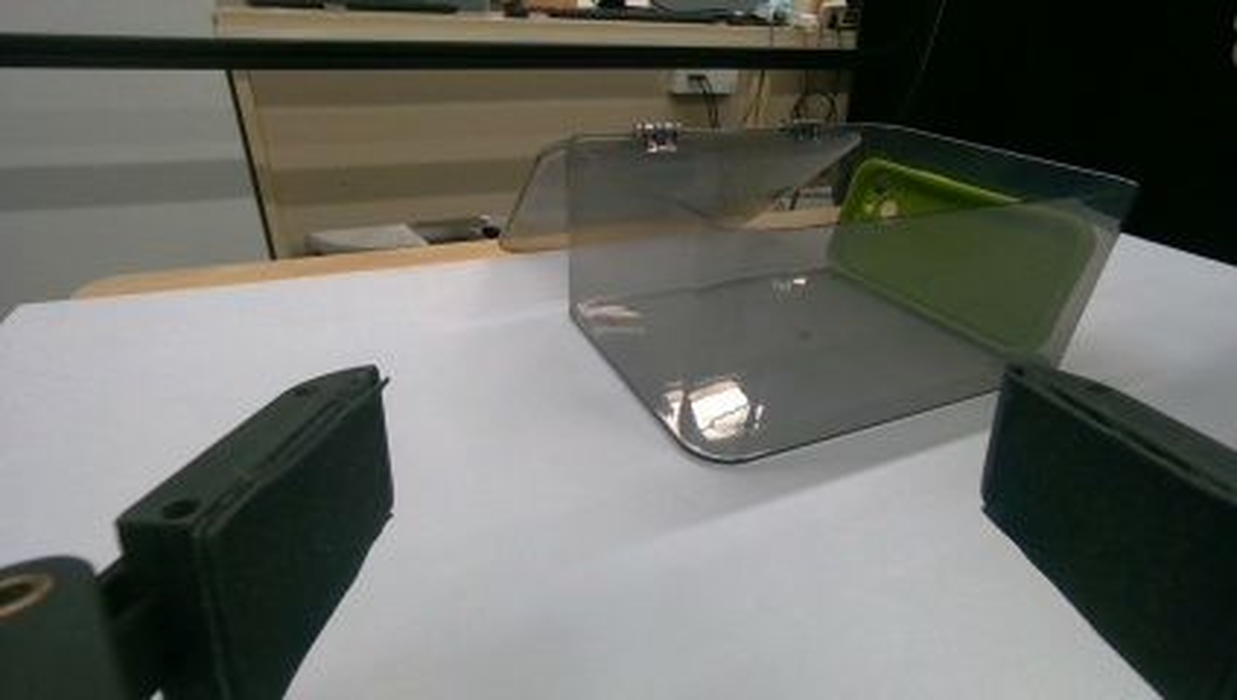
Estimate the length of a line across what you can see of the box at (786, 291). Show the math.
True size ~ 25.5 cm
Endpoints: (571, 296), (1093, 286)
Size in the image = sqrt((1093 - 571)**2 + (296 - 286)**2) = 522 px
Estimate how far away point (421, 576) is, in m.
0.199
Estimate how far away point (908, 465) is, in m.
0.257
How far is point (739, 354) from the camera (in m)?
0.230
